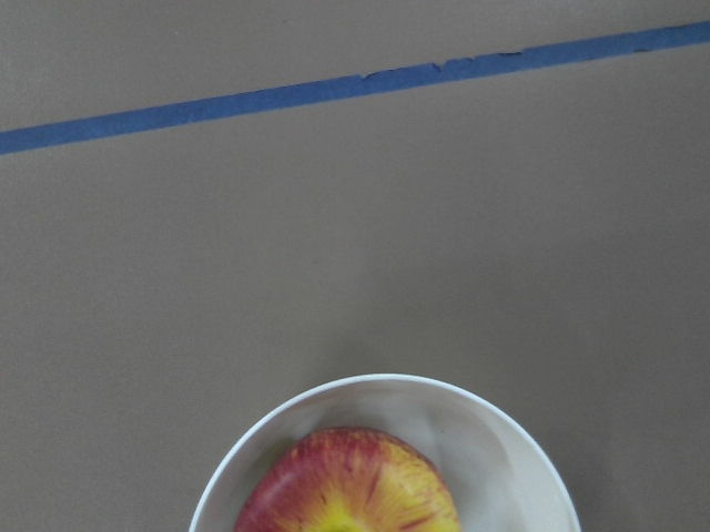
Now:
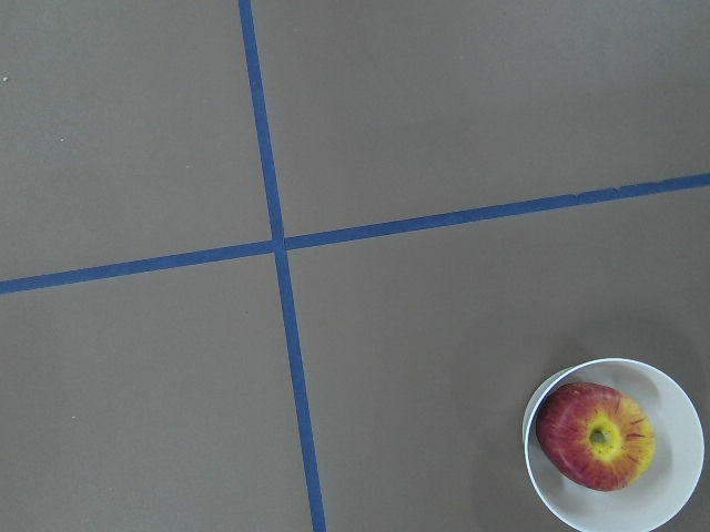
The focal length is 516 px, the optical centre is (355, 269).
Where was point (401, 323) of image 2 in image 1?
[25, 316]
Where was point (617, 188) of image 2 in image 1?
[435, 64]
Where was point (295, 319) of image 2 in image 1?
out of view
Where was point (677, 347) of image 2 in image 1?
[551, 352]
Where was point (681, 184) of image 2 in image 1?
[551, 55]
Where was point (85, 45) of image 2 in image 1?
out of view
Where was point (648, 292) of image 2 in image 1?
[494, 249]
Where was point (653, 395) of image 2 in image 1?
[499, 451]
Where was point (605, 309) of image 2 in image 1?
[413, 283]
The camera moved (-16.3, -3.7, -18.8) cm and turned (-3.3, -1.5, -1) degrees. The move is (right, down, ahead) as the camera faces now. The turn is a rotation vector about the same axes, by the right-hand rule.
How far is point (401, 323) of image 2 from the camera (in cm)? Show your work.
Same point in image 1: (25, 316)
Lens distortion: small
With the camera's turn undone = (25, 316) rotated by (3.3, 1.5, 1) degrees = (44, 280)
Shift in x = 44 - 401 = -357 px
Pixels from centre = 44 - 355 = -311 px
Depth = (focal length * move right - pixels from centre * move ahead) / shift = (516 * (-16.3) - (-311) * (-18.8)) / (-357) = (-8410.8 - 5846.8) / (-357) = -14257.6 / (-357) = 39.9 cm
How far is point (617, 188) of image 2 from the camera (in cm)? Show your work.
Same point in image 1: (435, 64)
Lens distortion: small
With the camera's turn undone = (435, 64) rotated by (3.3, 1.5, 1) degrees = (455, 29)
Shift in x = 455 - 617 = -162 px
Pixels from centre = 455 - 355 = 100 px
Depth = (focal length * move right - pixels from centre * move ahead) / shift = (516 * (-16.3) - 100 * (-18.8)) / (-162) = (-8410.8 - (-1880)) / (-162) = -6530.8 / (-162) = 40.3 cm
